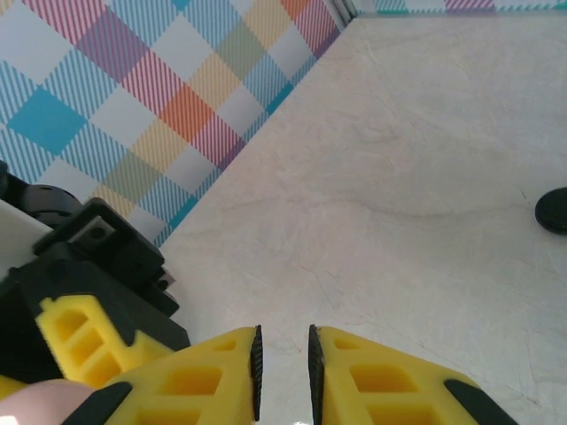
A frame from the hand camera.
the surface at column 332, row 317 depth: 42.8cm
the surface at column 519, row 251 depth (from camera): 34.4cm
deeper object, the surface at column 376, row 212 vs the surface at column 250, row 259: the surface at column 250, row 259
more distant: the surface at column 19, row 282 or the surface at column 333, row 124: the surface at column 333, row 124
distance from camera to the surface at column 516, row 216: 36.3cm
